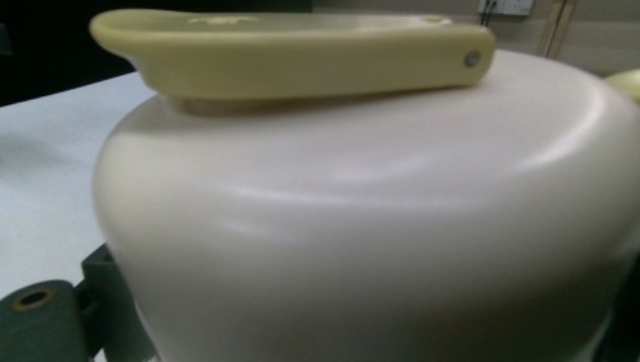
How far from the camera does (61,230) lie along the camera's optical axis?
0.205m

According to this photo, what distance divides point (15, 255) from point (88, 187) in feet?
0.215

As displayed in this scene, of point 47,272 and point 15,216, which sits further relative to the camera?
point 15,216

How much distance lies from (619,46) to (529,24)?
277mm

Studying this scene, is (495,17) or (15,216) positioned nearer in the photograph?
(15,216)

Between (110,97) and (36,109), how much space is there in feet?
0.253

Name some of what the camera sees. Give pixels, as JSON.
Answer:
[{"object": "cap", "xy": [310, 68]}]

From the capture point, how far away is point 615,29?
1056mm

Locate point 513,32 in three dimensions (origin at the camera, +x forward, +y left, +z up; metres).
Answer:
(1.198, -0.716, 0.546)

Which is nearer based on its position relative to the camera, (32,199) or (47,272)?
(47,272)

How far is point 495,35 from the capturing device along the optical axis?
4.017 feet

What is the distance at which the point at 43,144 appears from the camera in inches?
11.99

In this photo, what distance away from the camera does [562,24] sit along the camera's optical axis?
1119 mm

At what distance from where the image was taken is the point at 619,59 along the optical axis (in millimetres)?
1086

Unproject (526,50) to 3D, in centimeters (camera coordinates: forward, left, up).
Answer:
(120.8, -76.6, 48.3)

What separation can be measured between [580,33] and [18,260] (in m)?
1.505

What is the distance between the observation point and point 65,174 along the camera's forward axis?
259 millimetres

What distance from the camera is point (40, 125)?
1.113ft
